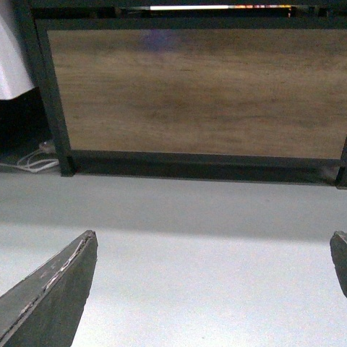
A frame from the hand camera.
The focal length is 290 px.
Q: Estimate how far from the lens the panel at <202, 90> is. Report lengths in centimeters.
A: That's 92.7 cm.
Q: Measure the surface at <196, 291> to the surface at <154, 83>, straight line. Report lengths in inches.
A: Roughly 25.2 in in a straight line.
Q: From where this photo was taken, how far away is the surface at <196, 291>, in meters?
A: 0.691 m, roughly.
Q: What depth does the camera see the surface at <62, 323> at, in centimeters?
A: It's roughly 7.9 cm from the lens.
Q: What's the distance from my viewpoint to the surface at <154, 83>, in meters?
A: The camera is 0.939 m from the surface at <154, 83>.
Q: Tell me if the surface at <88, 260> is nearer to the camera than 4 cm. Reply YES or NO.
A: NO.
